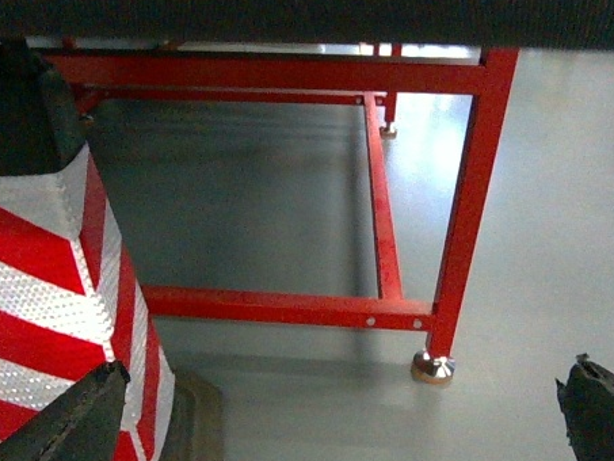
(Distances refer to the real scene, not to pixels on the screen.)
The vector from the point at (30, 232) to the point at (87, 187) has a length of 0.082 metres.
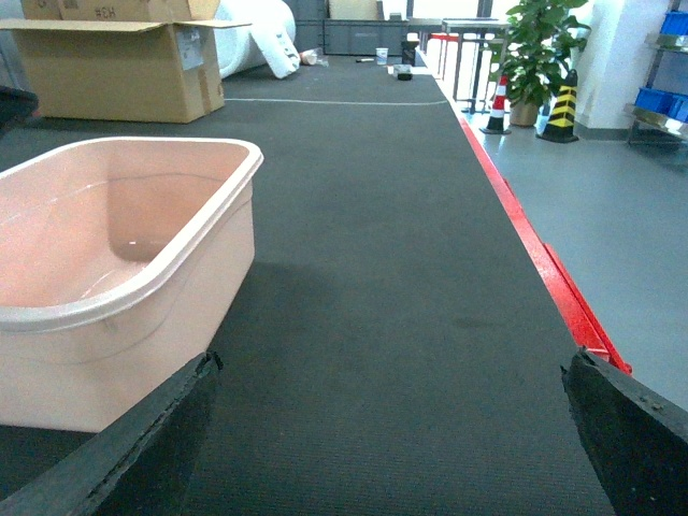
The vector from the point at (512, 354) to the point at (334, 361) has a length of 0.171 metres.
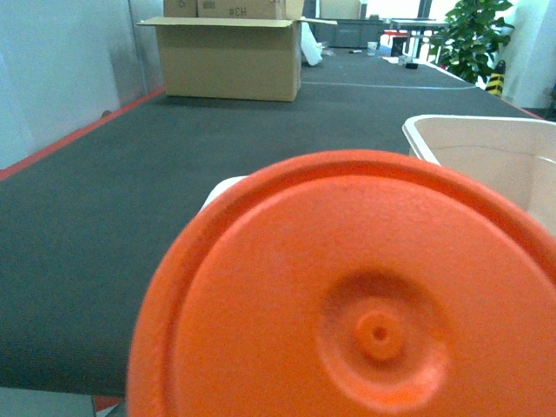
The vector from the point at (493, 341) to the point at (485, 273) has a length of 0.013 metres.
